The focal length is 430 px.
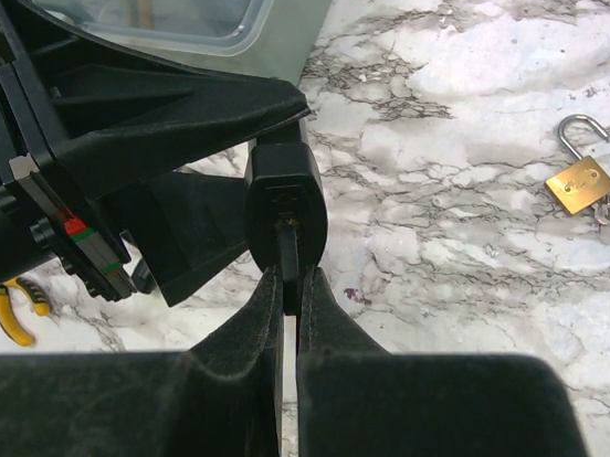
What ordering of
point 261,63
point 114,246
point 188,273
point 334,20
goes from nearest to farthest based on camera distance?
point 114,246, point 188,273, point 261,63, point 334,20

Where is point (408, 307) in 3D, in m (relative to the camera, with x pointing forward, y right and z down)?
(0.340, 0.081, 0.062)

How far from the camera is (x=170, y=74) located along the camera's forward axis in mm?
157

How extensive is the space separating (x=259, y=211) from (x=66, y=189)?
0.058m

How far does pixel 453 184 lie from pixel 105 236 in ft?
0.909

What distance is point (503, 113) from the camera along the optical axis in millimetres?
345

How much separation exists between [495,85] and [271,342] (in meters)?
0.339

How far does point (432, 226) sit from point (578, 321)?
122 mm

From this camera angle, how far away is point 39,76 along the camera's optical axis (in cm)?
13.4

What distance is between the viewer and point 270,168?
14.1cm

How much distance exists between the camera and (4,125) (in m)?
0.134

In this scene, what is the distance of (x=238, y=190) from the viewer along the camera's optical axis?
0.206m

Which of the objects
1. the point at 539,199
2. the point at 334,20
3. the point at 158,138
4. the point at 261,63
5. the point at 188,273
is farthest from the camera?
the point at 334,20

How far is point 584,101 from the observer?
0.325 metres

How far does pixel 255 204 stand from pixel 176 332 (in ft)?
0.994

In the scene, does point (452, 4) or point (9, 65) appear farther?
point (452, 4)

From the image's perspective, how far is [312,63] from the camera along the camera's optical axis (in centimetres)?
41.9

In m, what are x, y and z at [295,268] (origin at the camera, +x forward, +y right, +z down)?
(0.141, -0.003, 0.013)

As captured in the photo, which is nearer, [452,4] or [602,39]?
[602,39]

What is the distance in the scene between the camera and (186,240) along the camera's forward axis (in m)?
0.193

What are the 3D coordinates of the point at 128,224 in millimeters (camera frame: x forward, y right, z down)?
(199, -80, -2)

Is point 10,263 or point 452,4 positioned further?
point 452,4

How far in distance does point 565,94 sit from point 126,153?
338mm
